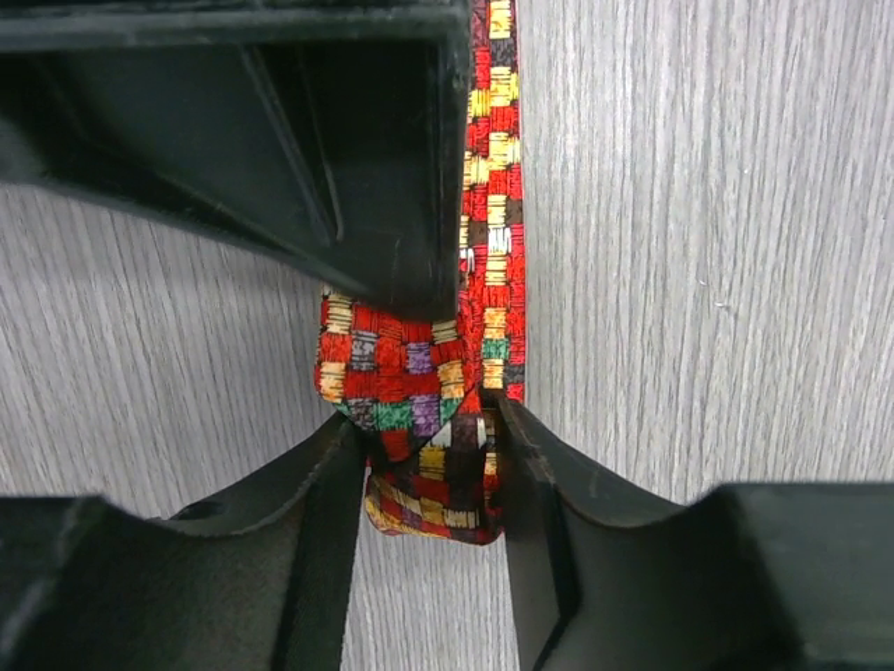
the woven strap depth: 12.1 cm
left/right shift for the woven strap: left: 0.6 cm
